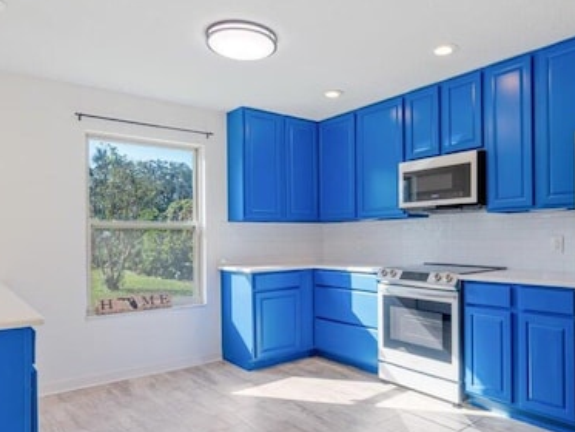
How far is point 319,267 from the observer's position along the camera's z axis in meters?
4.24

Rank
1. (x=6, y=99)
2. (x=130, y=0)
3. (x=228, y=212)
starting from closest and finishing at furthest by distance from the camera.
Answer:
(x=130, y=0)
(x=6, y=99)
(x=228, y=212)

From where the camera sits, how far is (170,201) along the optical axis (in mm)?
4315

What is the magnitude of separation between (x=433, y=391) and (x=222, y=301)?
7.26 feet

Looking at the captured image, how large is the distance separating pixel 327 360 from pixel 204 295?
134cm

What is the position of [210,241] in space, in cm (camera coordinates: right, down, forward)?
(-72, 26, 445)

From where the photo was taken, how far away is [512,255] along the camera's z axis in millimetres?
3286

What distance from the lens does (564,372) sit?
2.35 meters

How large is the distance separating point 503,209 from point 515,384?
1204 millimetres

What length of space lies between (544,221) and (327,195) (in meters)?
2.21

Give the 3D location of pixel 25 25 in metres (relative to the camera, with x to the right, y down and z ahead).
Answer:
(-1.48, -1.08, 2.83)

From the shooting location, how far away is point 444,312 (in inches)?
119

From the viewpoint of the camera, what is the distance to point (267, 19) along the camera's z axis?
2635 millimetres

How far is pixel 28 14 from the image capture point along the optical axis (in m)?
2.70

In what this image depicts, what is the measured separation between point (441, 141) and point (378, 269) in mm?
1156

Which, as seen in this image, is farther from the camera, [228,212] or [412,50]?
[228,212]

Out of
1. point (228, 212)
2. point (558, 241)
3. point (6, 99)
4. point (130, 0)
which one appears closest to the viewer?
point (130, 0)

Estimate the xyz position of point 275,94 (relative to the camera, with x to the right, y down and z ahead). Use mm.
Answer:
(-85, -1055, 4034)

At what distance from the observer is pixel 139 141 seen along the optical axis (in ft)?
13.7

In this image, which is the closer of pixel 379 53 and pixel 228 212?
pixel 379 53

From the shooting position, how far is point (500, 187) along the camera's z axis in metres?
3.05

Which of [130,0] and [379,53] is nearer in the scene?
[130,0]

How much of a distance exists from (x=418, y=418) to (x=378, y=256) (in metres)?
1.93
